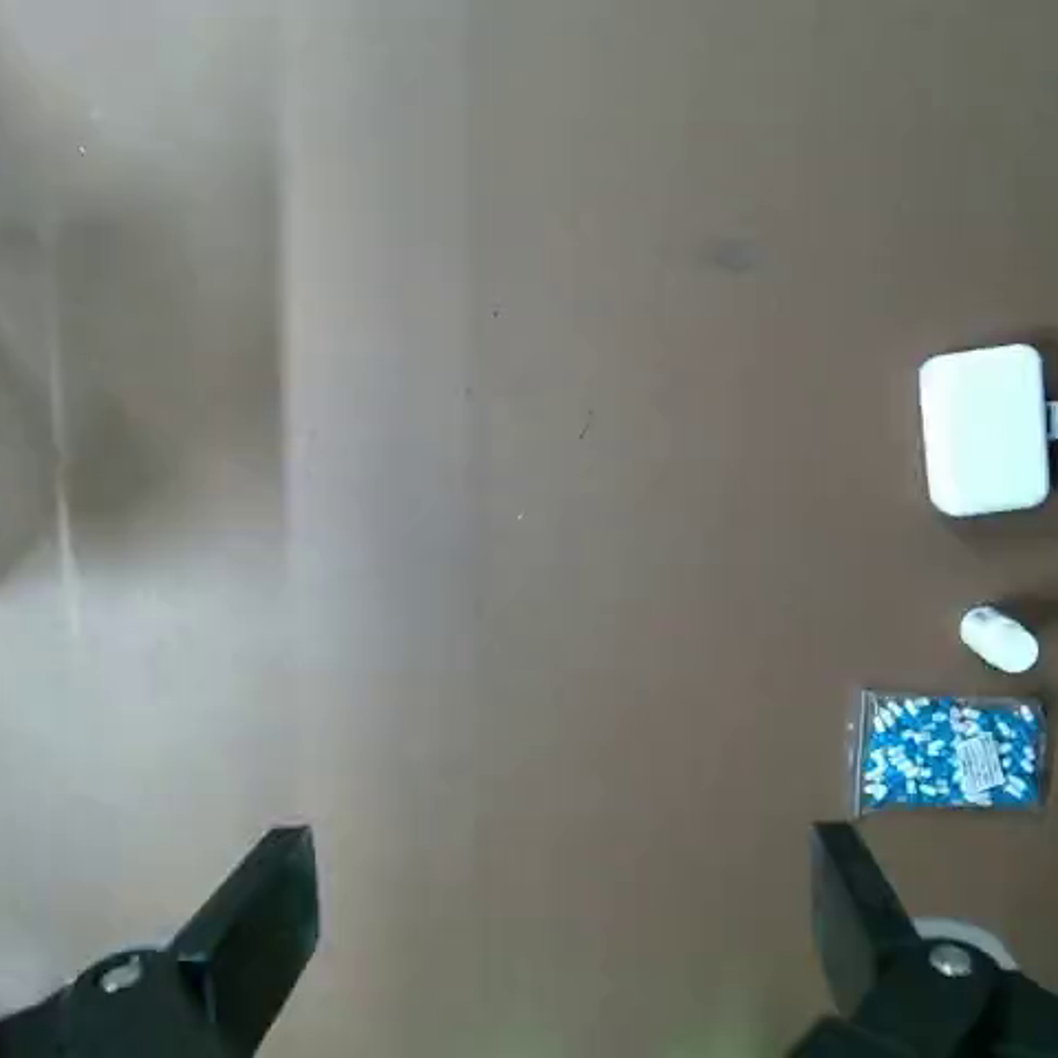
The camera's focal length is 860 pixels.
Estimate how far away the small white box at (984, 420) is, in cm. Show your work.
Real span ≈ 10.9 cm
Endpoints: (977, 348), (993, 512)
Span in pixels = √((993 − 977)² + (512 − 348)²) = 165 px
Depth = focal length × real span / span in pixels = 860 × 10.9 / 165 = 56.8 cm
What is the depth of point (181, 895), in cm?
65.9
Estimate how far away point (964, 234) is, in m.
0.574
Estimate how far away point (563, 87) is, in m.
0.562
